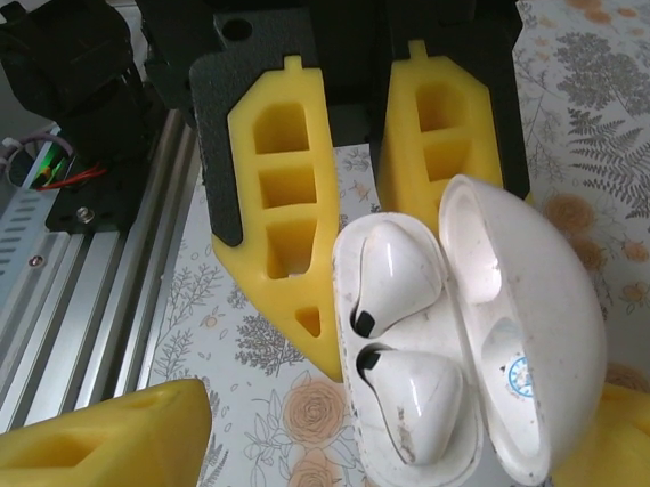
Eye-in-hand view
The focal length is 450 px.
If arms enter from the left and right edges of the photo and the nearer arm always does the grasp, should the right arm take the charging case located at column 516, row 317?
Yes.

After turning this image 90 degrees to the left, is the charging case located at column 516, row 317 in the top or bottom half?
Top.

